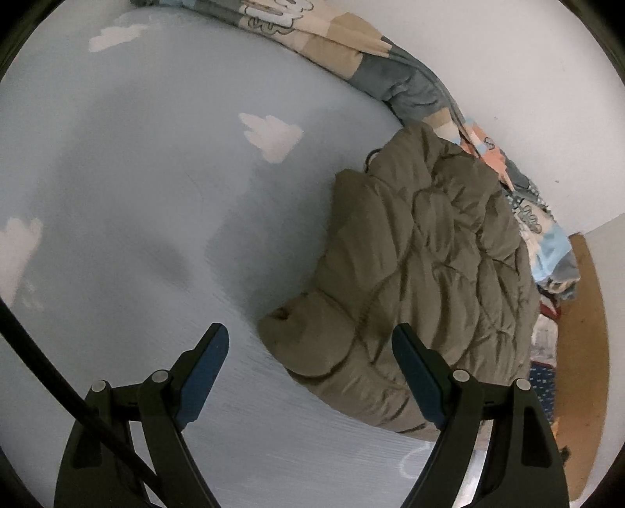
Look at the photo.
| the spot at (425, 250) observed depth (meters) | 0.160 |
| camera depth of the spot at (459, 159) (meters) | 0.215 |
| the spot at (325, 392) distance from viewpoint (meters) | 0.127 |
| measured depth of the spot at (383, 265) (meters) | 0.142 |
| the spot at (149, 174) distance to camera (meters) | 0.153 |
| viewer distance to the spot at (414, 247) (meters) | 0.158 |
